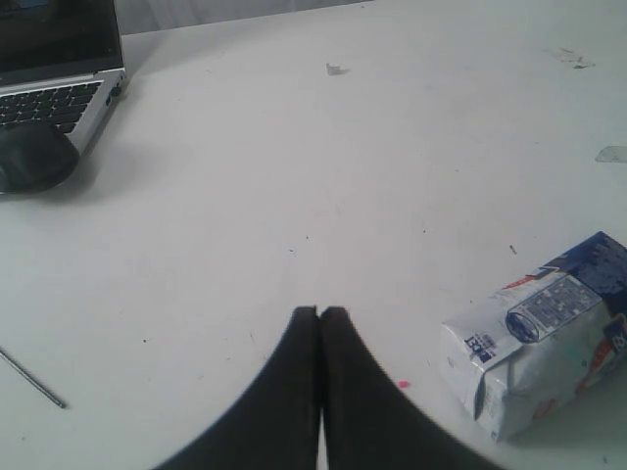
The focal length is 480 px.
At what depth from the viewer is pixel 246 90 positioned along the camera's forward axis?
52.7cm

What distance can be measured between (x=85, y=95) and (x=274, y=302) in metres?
0.358

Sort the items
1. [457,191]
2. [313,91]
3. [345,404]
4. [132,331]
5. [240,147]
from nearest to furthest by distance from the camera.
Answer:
1. [345,404]
2. [132,331]
3. [457,191]
4. [240,147]
5. [313,91]

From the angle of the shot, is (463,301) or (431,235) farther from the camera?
(431,235)

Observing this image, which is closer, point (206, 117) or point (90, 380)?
point (90, 380)

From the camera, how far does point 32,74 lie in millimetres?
556

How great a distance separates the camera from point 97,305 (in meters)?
0.314

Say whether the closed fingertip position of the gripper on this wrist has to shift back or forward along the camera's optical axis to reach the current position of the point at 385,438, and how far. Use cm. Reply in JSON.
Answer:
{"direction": "back", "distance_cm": 5.4}

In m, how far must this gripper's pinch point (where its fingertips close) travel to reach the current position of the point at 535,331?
0.116

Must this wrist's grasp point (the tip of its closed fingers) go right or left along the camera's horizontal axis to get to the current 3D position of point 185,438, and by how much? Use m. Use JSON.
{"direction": "left", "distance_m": 0.063}

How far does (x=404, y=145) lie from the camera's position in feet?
1.316

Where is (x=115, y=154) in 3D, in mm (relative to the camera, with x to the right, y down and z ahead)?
(-185, -56, 457)

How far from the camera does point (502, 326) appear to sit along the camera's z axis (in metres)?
0.199

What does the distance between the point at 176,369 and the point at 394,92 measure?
0.329 meters

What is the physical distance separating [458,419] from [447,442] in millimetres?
178

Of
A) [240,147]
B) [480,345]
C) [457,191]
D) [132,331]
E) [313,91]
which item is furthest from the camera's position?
[313,91]

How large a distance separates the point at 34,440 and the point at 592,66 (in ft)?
1.703

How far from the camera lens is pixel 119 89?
1.768ft

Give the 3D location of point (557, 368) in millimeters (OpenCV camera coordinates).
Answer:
(98, 62, 194)

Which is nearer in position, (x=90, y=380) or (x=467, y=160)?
(x=90, y=380)

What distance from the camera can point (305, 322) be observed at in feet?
0.346

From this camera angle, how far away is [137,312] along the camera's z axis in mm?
303

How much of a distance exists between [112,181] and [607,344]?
378 millimetres

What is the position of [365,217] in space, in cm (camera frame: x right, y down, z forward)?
(3.8, 0.3, 33.8)

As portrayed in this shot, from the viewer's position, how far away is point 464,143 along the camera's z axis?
0.390m

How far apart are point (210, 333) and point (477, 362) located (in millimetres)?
154

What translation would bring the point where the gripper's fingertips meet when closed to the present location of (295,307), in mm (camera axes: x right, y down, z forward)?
(-11, 24, 166)
